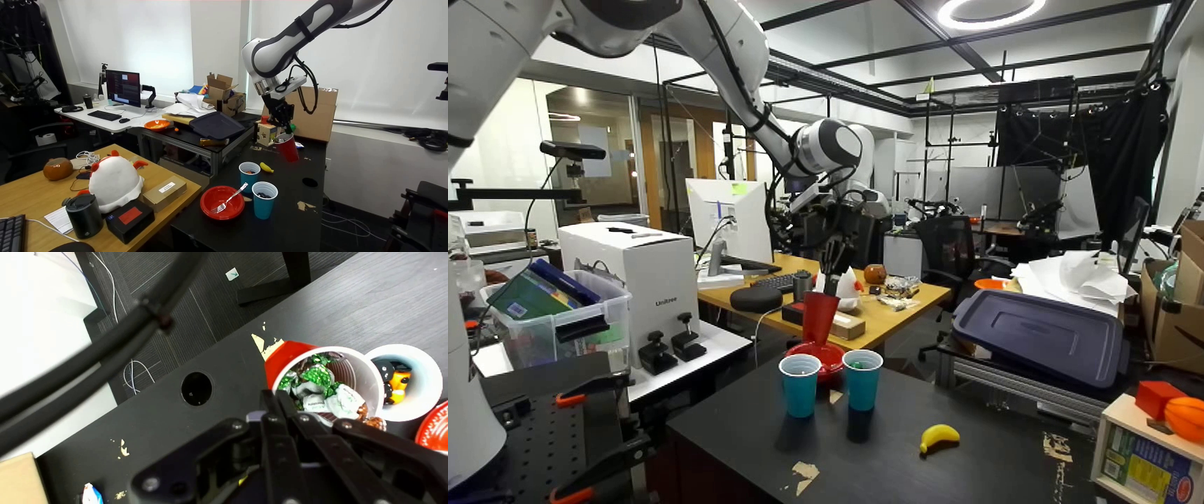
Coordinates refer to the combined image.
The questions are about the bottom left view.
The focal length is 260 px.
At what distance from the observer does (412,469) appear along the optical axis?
0.097 metres

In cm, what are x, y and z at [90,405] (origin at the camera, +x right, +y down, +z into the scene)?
(-69.2, 13.4, 130.5)

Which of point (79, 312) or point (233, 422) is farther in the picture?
point (79, 312)

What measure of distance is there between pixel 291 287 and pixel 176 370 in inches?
32.56

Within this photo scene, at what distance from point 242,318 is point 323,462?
1.247 metres

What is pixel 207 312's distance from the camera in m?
1.355

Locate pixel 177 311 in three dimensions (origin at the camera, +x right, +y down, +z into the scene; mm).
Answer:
(-264, -368, 1410)

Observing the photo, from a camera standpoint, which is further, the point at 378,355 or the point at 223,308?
the point at 223,308

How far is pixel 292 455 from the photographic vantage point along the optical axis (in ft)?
0.306

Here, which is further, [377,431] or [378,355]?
[378,355]

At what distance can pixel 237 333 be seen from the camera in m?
0.521

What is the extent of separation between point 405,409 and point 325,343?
167 mm

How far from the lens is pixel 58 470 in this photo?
69.3 centimetres

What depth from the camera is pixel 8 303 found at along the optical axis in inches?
43.88

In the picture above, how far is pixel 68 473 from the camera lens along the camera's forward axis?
680 mm

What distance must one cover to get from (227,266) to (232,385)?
99.1 centimetres

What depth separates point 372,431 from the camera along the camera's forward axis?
0.116 meters

